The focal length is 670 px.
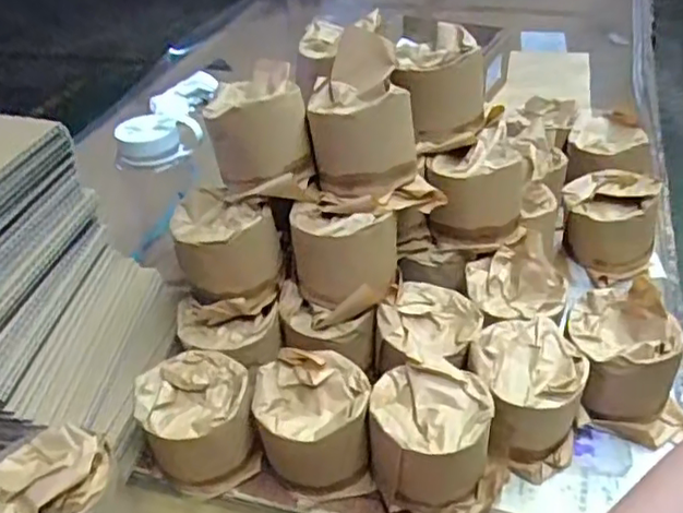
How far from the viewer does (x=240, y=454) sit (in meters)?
0.577

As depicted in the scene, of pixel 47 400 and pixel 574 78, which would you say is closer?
pixel 47 400

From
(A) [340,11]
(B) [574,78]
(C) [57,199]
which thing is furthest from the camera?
(A) [340,11]

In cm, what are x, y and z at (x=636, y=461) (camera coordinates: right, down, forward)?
(25.4, 17.6, 58.0)

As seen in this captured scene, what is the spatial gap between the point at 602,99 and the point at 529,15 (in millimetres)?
405

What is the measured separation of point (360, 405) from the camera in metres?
0.536

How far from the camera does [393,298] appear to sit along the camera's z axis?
61.7 cm

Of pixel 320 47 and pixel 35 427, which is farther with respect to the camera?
pixel 320 47

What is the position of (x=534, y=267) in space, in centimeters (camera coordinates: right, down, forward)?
(18.2, 1.1, 63.7)

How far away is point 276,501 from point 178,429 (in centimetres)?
10.8

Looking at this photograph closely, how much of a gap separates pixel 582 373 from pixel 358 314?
0.197 m

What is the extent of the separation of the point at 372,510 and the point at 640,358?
0.256 metres

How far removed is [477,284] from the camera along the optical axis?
2.100 ft

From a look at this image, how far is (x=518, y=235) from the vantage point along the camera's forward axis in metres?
0.693

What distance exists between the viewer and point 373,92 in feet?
1.968

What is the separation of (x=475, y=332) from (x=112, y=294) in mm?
375

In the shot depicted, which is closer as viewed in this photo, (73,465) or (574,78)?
(73,465)

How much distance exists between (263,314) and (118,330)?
6.78 inches

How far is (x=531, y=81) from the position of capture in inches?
48.90

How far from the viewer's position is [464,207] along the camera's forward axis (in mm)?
712

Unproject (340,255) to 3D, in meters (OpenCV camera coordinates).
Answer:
(0.000, 0.000, 0.590)

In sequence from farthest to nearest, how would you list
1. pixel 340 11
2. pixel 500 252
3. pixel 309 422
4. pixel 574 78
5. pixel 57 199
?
pixel 340 11
pixel 574 78
pixel 500 252
pixel 57 199
pixel 309 422

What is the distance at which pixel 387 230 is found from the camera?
1.959ft
